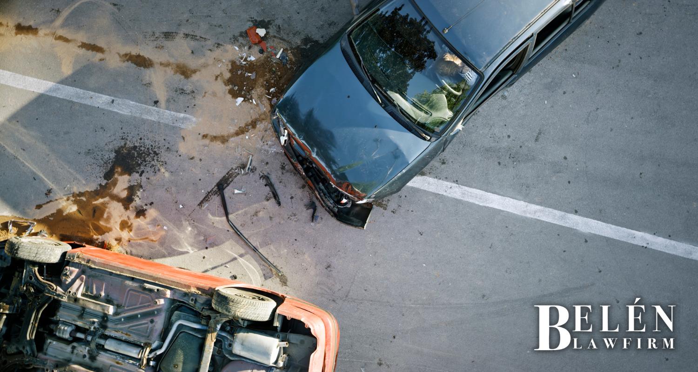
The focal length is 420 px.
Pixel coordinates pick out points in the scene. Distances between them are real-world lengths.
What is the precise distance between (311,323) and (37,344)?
2.66 metres

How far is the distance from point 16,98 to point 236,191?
277 cm

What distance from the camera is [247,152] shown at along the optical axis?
16.0 ft

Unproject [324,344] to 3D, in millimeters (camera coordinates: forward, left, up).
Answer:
(3770, 219, -1423)

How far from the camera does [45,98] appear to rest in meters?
4.88

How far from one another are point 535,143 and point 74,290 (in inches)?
198

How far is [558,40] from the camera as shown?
169 inches

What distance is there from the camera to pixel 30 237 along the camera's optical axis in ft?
14.4

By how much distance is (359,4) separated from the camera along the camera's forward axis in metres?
4.85

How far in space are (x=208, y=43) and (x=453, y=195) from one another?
3.35 metres

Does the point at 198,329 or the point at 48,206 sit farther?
the point at 48,206

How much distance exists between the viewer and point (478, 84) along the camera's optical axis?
389 cm

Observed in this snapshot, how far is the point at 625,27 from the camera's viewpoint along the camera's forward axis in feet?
16.2

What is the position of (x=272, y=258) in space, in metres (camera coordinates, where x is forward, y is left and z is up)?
(4.86, 0.88, -0.84)

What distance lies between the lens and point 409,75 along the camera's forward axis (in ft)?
13.0

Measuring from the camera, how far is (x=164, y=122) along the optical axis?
4871mm

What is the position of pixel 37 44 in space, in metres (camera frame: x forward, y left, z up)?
(4.88, 3.61, 1.64)

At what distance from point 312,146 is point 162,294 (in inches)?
75.6

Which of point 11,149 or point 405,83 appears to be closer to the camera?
point 405,83

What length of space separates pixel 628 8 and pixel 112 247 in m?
6.64

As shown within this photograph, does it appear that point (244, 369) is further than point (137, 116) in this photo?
No
